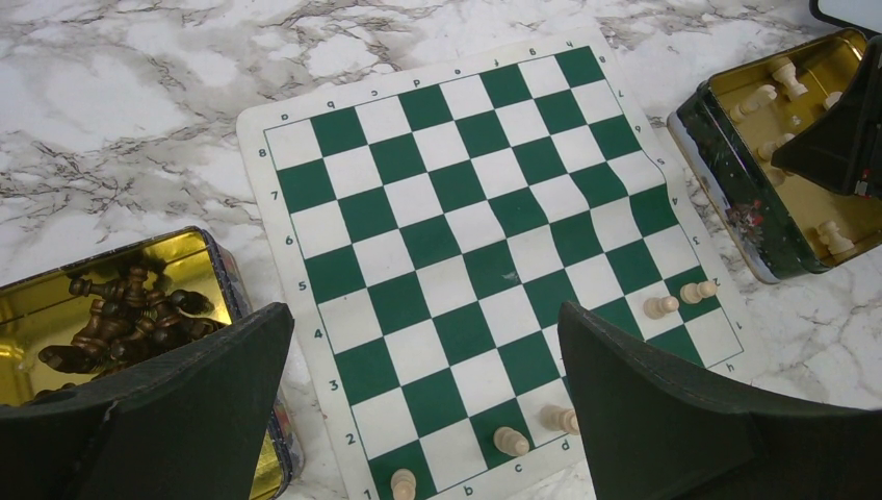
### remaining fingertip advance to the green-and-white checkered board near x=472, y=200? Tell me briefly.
About 18.1 centimetres along the axis.

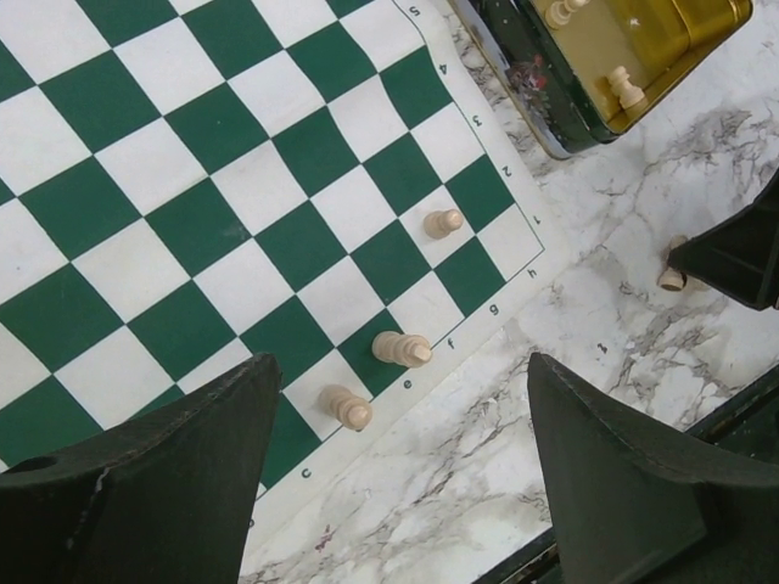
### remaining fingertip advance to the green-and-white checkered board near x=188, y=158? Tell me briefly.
About 14.2 centimetres along the axis.

